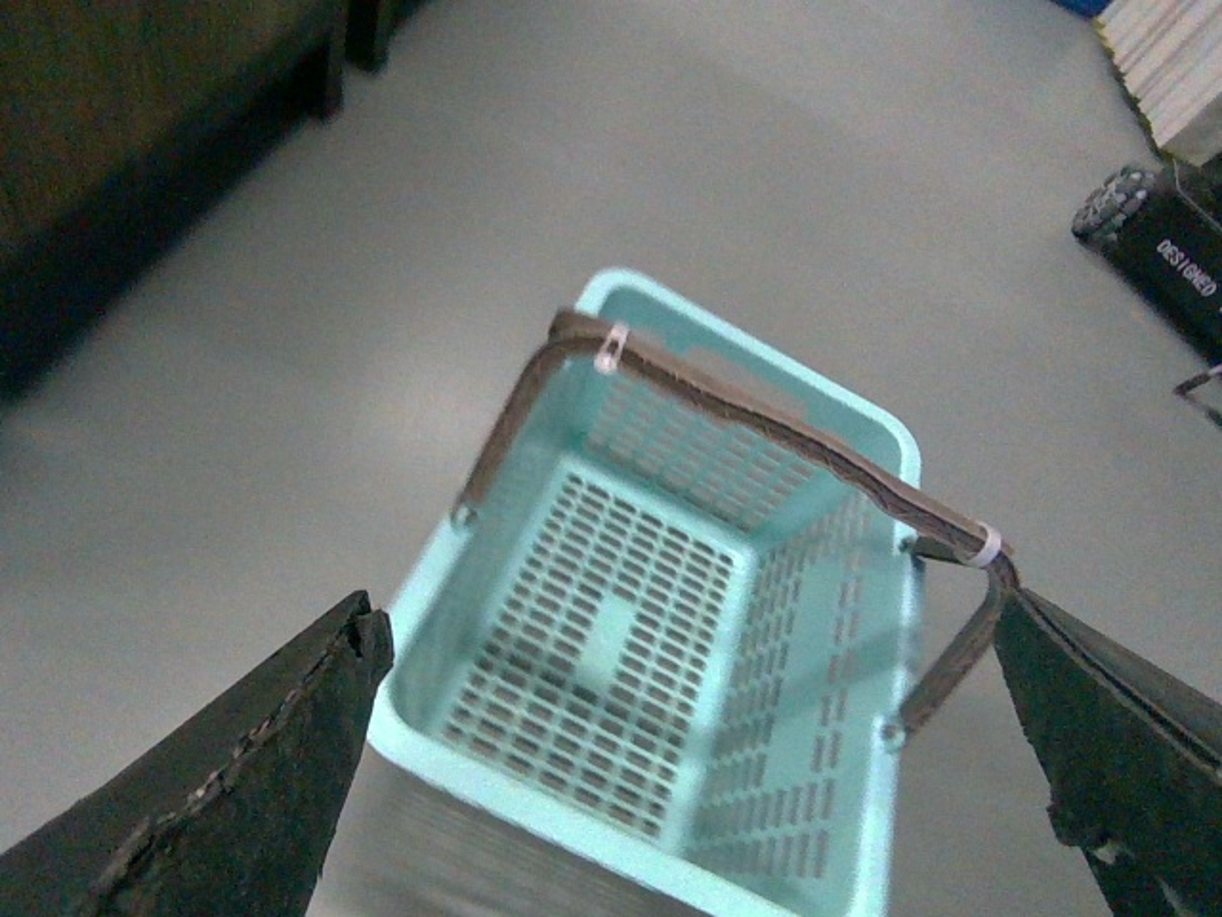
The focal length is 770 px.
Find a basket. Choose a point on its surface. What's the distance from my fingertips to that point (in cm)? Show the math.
Where the fingertips would meet: pixel (687, 608), depth ≈ 10.2 cm
Basket: pixel (655, 631), depth ≈ 64.2 cm
Forward = object depth - fingertip depth = 64.2 - 10.2 = 54.0 cm
Right of the fingertips ≈ 2.8 cm
Down from the fingertips ≈ 11.8 cm
Straight-line distance = sqrt(forward^2 + right^2 + down^2) = sqrt(54.0^2 + 2.8^2 + 11.8^2) = 55.3 cm
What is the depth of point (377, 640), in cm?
9.7
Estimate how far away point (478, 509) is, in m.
0.412
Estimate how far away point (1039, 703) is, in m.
0.091
